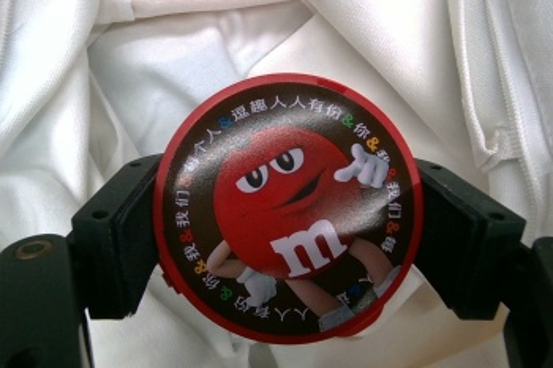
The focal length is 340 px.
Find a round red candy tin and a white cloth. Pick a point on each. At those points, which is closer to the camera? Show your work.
Round red candy tin: at (288, 190), depth: about 7.4 cm
White cloth: at (71, 71), depth: about 15.0 cm
Comparison: 7.4 < 15.0
Answer: round red candy tin
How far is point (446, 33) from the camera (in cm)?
15.5
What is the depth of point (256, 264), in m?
0.074
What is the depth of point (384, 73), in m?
0.164
